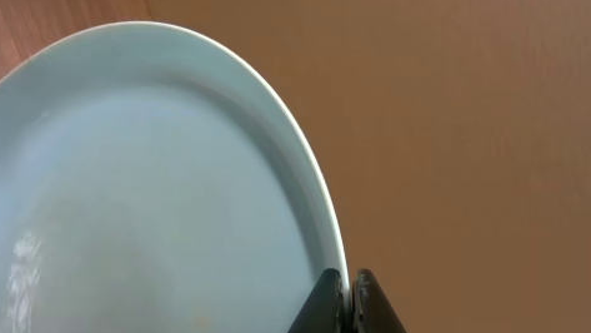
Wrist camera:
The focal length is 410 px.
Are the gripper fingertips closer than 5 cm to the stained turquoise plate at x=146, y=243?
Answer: no
